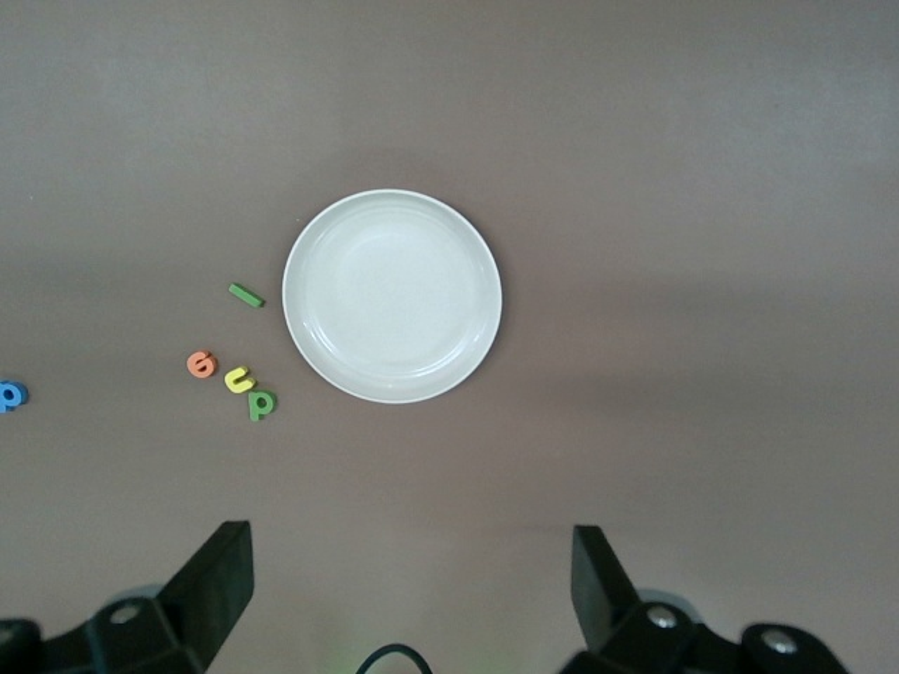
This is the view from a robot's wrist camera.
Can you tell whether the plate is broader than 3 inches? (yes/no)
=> yes
